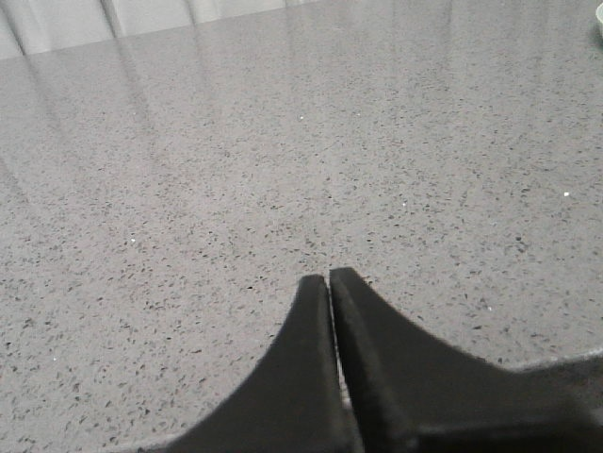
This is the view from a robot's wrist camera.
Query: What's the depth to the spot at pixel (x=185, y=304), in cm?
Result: 21.2
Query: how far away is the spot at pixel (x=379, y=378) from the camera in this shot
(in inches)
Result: 2.7
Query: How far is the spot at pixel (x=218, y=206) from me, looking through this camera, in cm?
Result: 27.4
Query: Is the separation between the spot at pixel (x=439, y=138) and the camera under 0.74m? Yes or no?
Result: yes
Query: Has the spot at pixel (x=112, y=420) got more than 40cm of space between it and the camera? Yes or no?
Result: no
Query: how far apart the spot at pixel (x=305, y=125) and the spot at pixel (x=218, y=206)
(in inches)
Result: 4.3
